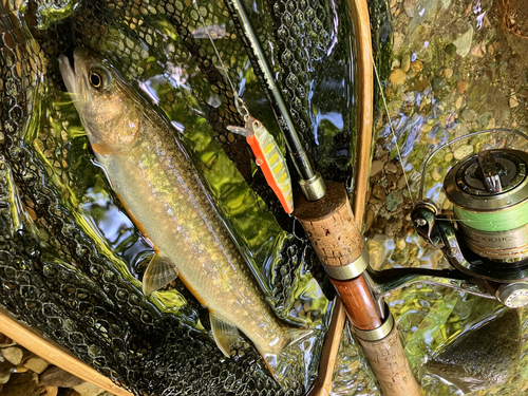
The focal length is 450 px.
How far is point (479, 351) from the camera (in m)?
0.354
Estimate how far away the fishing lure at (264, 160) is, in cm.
21.4
